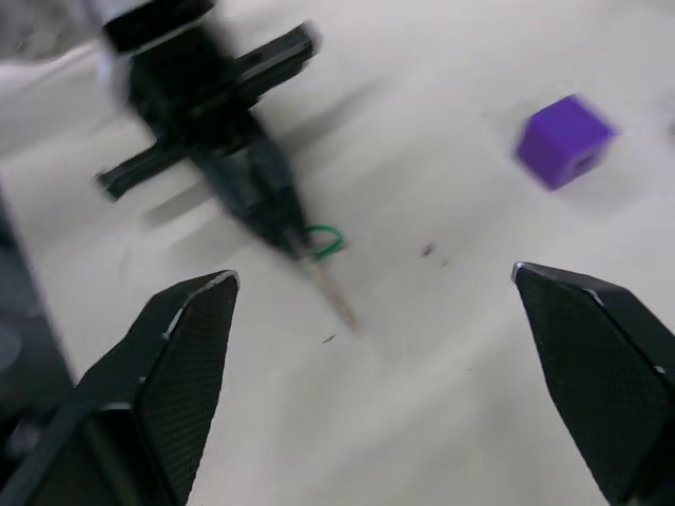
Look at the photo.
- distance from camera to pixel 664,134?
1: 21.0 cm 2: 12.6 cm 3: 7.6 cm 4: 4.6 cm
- 1
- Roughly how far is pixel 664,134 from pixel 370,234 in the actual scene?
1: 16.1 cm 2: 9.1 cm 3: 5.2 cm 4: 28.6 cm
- 1
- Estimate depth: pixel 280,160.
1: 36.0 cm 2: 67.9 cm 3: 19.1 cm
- 3
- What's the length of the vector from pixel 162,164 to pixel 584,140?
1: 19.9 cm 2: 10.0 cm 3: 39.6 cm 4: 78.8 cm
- 1
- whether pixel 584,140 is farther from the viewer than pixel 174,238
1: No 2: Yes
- 1
